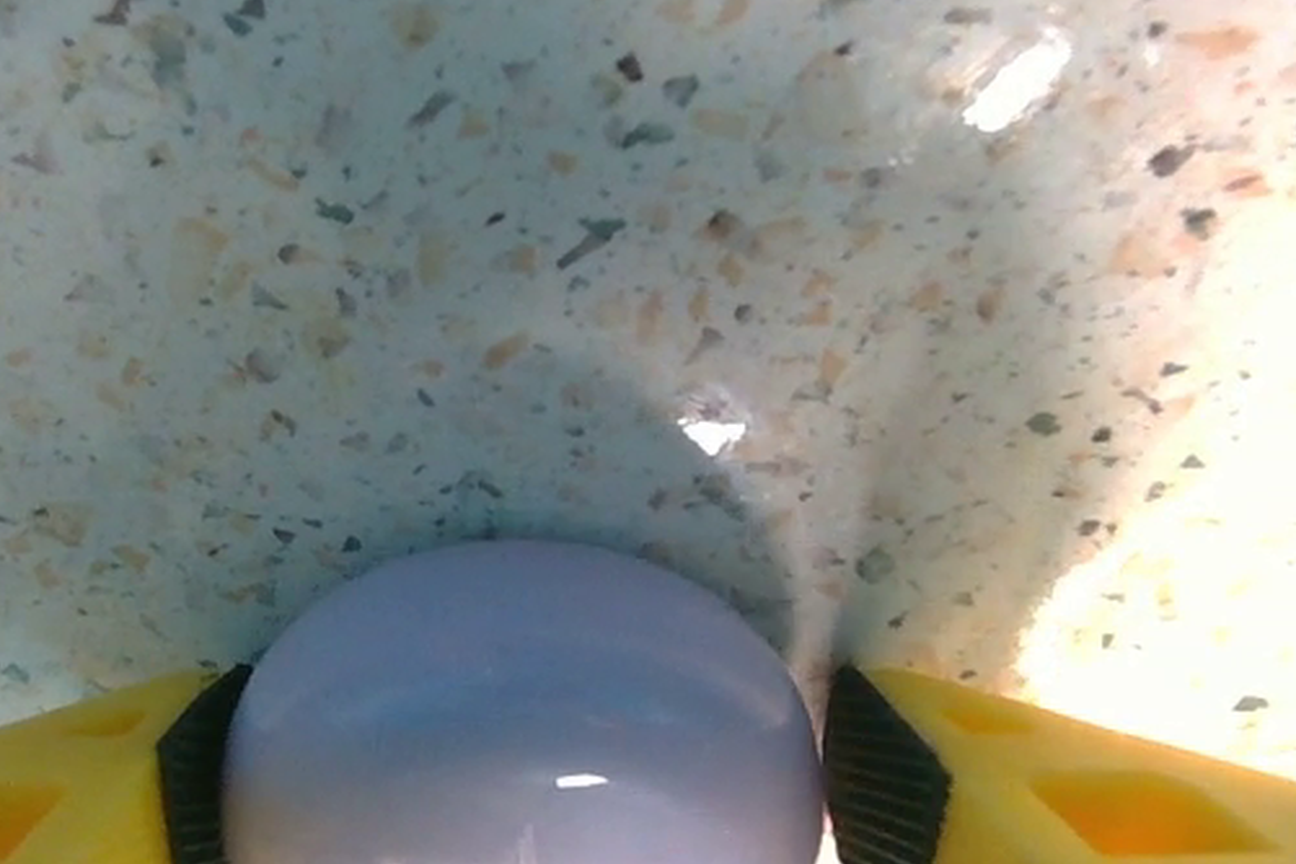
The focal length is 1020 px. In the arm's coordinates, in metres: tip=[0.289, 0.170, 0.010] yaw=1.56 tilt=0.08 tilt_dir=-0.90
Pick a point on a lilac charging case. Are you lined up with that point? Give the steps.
Lilac charging case: at (523, 738)
Spot straight below the gripper: (541, 722)
Gap right in the image ≈ 0.000 m
Gap up in the image ≈ 0.016 m
Image right, in the arm's axes = (cos(yaw), sin(yaw)) = (cos(1.56), sin(1.56)) = (0.011, 1.000)
Image up, in the arm's axes = (-sin(yaw), cos(yaw)) = (-1.000, 0.011)
Move = gap right × image right + gap up × image up = 0.000 × (0.011, 1.000) + 0.016 × (-1.000, 0.011) = (-0.016, 0.000) m
Goal = tip + move = (0.289, 0.170) + (-0.016, 0.000) = (0.273, 0.170) m
Distance to move = √((-0.016)² + 0.000²) = 0.016 m
Lined up (within 0.02 m)? 0.016 < 0.02, so yes
